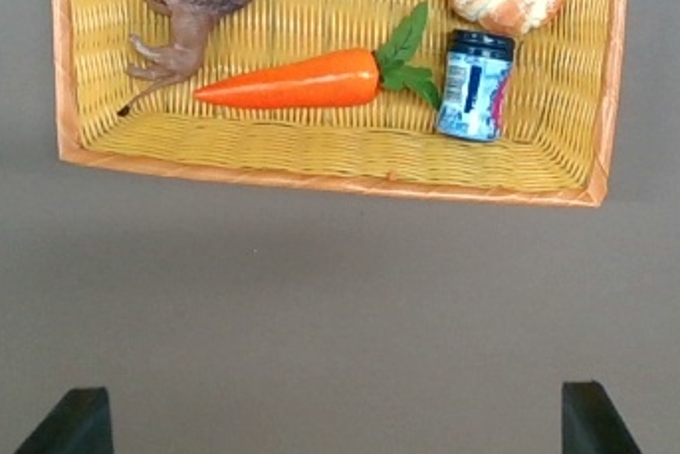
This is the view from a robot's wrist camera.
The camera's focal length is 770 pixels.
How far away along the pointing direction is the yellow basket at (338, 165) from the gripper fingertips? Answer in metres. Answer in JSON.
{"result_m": 0.396}
